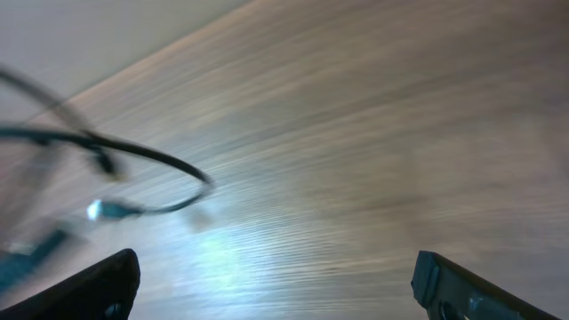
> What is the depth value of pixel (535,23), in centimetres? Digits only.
25.0
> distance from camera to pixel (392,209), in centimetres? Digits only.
25.1
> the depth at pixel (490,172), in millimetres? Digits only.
229
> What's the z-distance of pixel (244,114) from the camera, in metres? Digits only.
0.359
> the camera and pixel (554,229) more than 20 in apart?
No
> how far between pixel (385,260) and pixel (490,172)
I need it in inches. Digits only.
4.3
